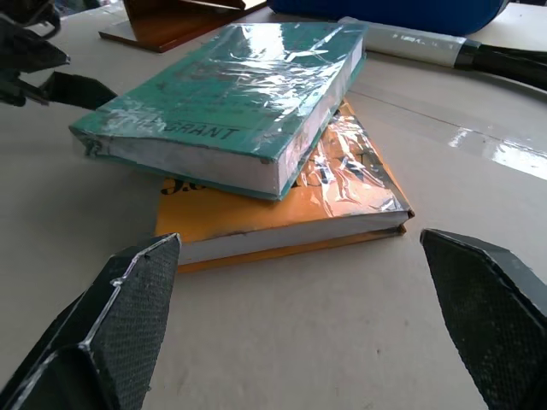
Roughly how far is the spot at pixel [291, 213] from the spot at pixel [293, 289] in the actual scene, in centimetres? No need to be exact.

4

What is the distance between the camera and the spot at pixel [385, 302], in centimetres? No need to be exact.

18

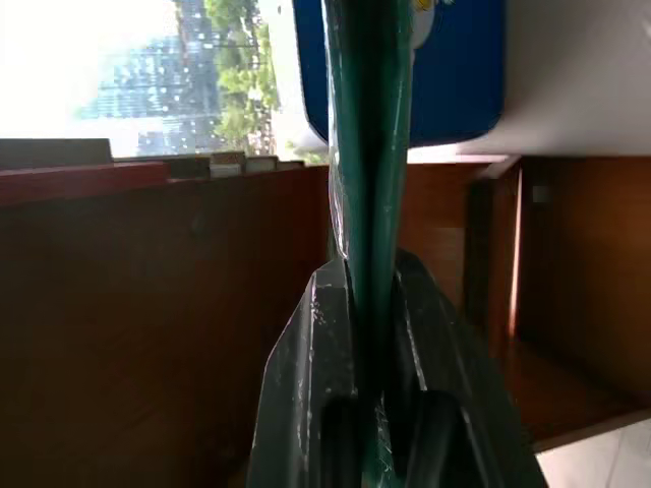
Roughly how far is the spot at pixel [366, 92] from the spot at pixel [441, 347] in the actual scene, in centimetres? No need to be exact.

4

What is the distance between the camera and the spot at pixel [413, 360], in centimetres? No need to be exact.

6

